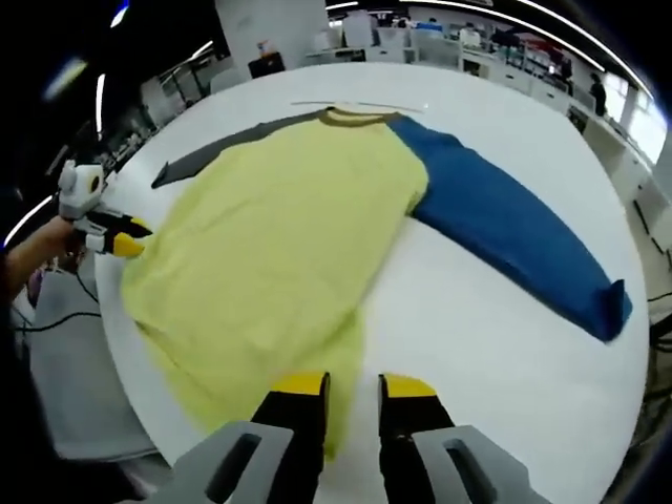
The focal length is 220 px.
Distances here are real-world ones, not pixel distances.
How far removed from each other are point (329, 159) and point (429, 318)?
0.201 m

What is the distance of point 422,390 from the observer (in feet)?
0.279

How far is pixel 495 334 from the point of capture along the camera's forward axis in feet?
0.414

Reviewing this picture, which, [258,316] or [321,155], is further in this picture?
[321,155]

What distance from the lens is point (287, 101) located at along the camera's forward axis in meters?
0.405

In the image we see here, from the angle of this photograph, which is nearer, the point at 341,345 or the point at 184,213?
the point at 341,345

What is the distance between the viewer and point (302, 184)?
0.218 meters

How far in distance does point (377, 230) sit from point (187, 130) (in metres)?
0.839

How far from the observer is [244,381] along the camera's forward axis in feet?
0.438

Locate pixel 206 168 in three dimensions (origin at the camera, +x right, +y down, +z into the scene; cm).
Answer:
(-22.1, -15.9, 27.1)

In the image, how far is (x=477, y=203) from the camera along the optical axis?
176 millimetres

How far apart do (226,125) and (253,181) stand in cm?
35.8

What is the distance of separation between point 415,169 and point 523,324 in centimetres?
17.4

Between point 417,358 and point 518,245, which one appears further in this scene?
point 518,245

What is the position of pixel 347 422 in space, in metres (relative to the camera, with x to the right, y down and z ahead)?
(0.000, 0.094, 0.114)

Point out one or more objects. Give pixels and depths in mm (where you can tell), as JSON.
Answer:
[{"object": "collar", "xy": [352, 116], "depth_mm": 289}, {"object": "grey chair", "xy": [74, 389]}]

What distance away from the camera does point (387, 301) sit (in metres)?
0.150

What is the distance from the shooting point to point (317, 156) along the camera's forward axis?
0.786ft
